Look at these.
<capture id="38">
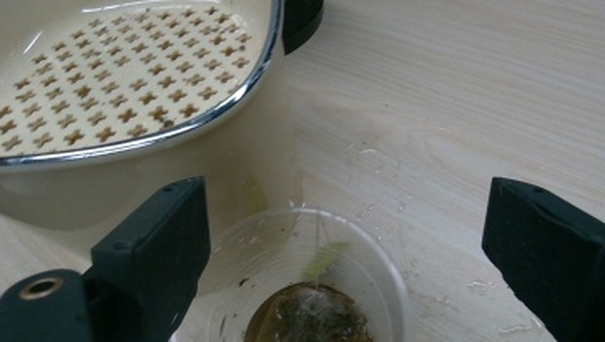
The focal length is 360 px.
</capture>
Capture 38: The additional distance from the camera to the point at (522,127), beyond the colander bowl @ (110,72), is 3.5 inches.
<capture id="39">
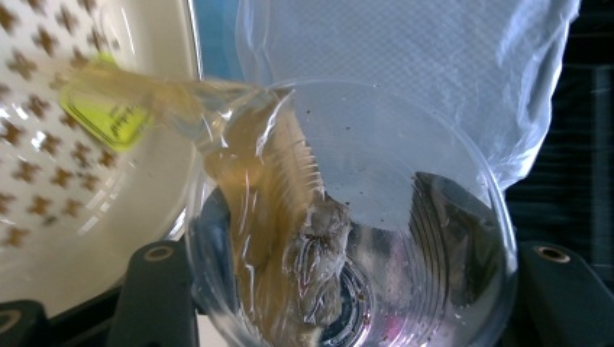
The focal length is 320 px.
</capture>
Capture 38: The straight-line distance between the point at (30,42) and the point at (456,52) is 11.9 inches.
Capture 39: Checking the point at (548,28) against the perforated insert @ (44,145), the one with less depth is the perforated insert @ (44,145).
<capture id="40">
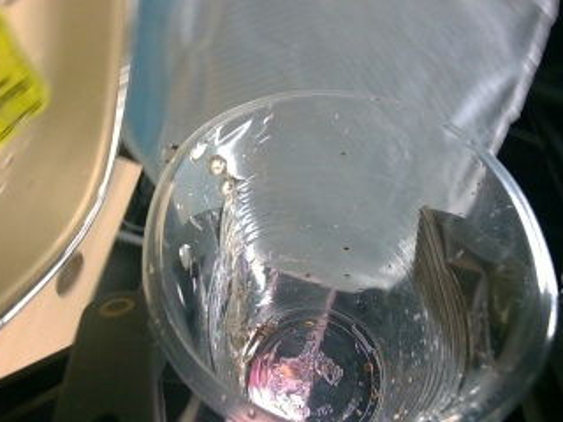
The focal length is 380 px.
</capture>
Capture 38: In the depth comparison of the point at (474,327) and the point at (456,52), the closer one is the point at (474,327).
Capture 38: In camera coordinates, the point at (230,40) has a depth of 6.8 inches.
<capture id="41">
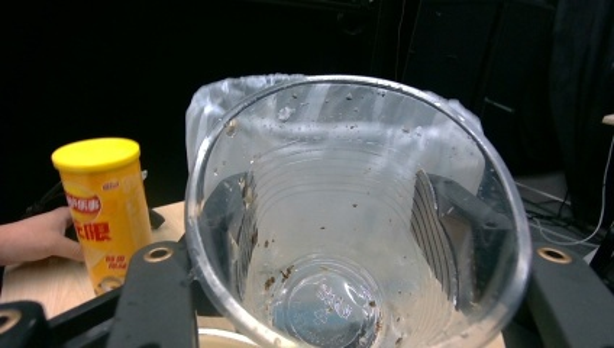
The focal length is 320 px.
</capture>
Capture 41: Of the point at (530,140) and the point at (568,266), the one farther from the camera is the point at (530,140).
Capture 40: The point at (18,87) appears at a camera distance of 4.6 inches.
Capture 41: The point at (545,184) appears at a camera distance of 81.6 inches.
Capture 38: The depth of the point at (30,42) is 7.2 inches.
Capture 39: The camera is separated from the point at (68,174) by 4.4 inches.
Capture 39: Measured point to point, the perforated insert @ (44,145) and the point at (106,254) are 1.7 inches apart.
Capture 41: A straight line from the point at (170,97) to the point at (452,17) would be 52.0 inches long.
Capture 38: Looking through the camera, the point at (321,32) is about 13.6 inches away.
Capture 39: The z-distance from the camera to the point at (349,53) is 5.7 inches.
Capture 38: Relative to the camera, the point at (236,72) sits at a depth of 6.2 inches.
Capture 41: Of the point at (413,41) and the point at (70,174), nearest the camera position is the point at (70,174).
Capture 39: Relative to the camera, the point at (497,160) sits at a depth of 5.8 inches.
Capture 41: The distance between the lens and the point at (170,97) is 41.7 inches.
